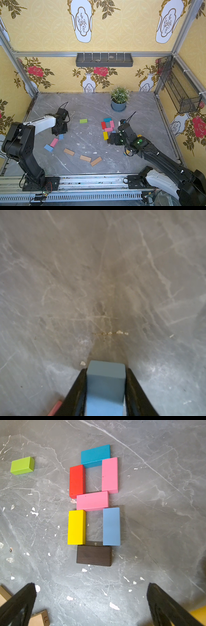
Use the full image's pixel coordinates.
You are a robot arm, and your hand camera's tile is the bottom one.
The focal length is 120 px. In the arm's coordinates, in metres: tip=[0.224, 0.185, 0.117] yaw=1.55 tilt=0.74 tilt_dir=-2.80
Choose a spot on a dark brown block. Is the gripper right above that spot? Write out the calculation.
Dark brown block: at (94, 555)
Going straight down, the gripper lands at: (109, 570)
Error right in the picture ≈ -0.021 m
Error up in the picture ≈ 0.022 m
Picture right, in the arm's axes = (cos(yaw), sin(yaw)) = (cos(1.55), sin(1.55)) = (0.021, 1.000)
Picture up, in the arm's axes = (-sin(yaw), cos(yaw)) = (-1.000, 0.021)
Move = error right × picture right + error up × picture up = -0.021 × (0.021, 1.000) + 0.022 × (-1.000, 0.021) = (-0.022, -0.021) m
New position = tip + move = (0.224, 0.185) + (-0.022, -0.021) = (0.202, 0.164) m
Distance to move = √((-0.022)² + (-0.021)²) = 0.030 m
Lined up (within 0.02 m)? 0.030 ≥ 0.02, so no
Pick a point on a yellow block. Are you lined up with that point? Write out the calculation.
Yellow block: at (76, 526)
Going straight down, the gripper lands at: (109, 570)
Error right in the picture ≈ -0.053 m
Error up in the picture ≈ 0.069 m
Picture right, in the arm's axes = (cos(yaw), sin(yaw)) = (cos(1.55), sin(1.55)) = (0.021, 1.000)
Picture up, in the arm's axes = (-sin(yaw), cos(yaw)) = (-1.000, 0.021)
Move = error right × picture right + error up × picture up = -0.053 × (0.021, 1.000) + 0.069 × (-1.000, 0.021) = (-0.070, -0.052) m
New position = tip + move = (0.224, 0.185) + (-0.070, -0.052) = (0.154, 0.133) m
Distance to move = √((-0.070)² + (-0.052)²) = 0.087 m
Lined up (within 0.02 m)? 0.087 ≥ 0.02, so no
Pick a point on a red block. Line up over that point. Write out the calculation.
Red block: at (77, 480)
Going straight down, the gripper lands at: (109, 570)
Error right in the picture ≈ -0.054 m
Error up in the picture ≈ 0.155 m
Picture right, in the arm's axes = (cos(yaw), sin(yaw)) = (cos(1.55), sin(1.55)) = (0.021, 1.000)
Picture up, in the arm's axes = (-sin(yaw), cos(yaw)) = (-1.000, 0.021)
Move = error right × picture right + error up × picture up = -0.054 × (0.021, 1.000) + 0.155 × (-1.000, 0.021) = (-0.156, -0.051) m
New position = tip + move = (0.224, 0.185) + (-0.156, -0.051) = (0.068, 0.134) m
Distance to move = √((-0.156)² + (-0.051)²) = 0.164 m
Lined up to begin with (within 0.02 m)? 0.164 ≥ 0.02, so no
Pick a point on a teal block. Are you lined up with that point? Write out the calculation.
Teal block: at (95, 454)
Going straight down, the gripper lands at: (109, 570)
Error right in the picture ≈ -0.018 m
Error up in the picture ≈ 0.202 m
Picture right, in the arm's axes = (cos(yaw), sin(yaw)) = (cos(1.55), sin(1.55)) = (0.021, 1.000)
Picture up, in the arm's axes = (-sin(yaw), cos(yaw)) = (-1.000, 0.021)
Move = error right × picture right + error up × picture up = -0.018 × (0.021, 1.000) + 0.202 × (-1.000, 0.021) = (-0.202, -0.014) m
New position = tip + move = (0.224, 0.185) + (-0.202, -0.014) = (0.022, 0.171) m
Distance to move = √((-0.202)² + (-0.014)²) = 0.202 m
Lined up (within 0.02 m)? 0.202 ≥ 0.02, so no
